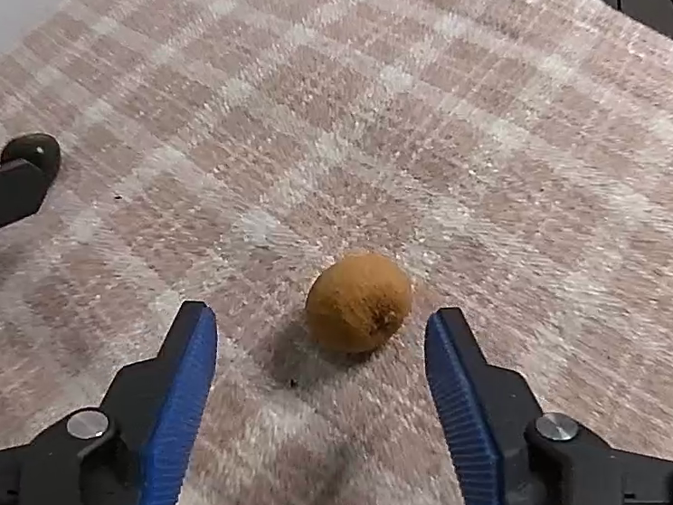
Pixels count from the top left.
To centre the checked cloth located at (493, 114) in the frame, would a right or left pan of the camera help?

Right.

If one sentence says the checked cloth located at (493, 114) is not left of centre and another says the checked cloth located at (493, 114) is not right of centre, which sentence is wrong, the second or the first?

The second.

